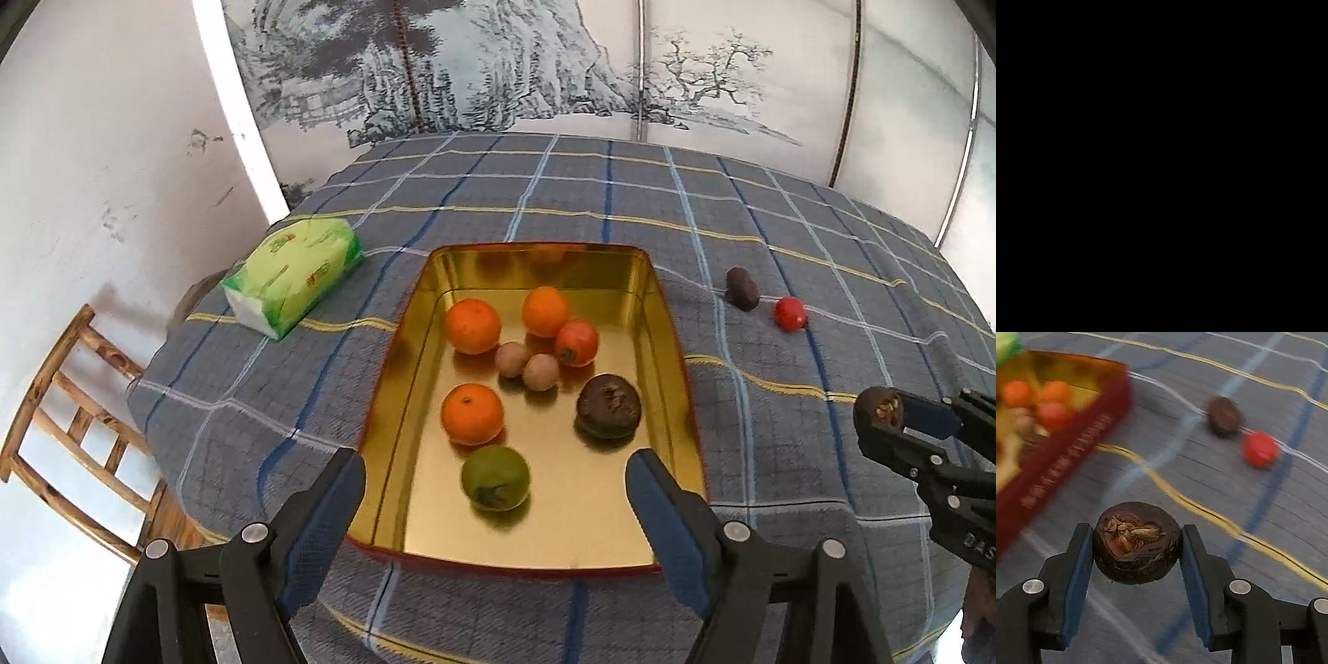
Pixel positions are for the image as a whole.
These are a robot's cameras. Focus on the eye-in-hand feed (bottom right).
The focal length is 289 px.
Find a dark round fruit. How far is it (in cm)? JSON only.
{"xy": [1135, 548], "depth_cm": 11.0}
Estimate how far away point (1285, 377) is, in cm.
35.0
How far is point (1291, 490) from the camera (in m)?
0.222
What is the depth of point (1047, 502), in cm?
24.1
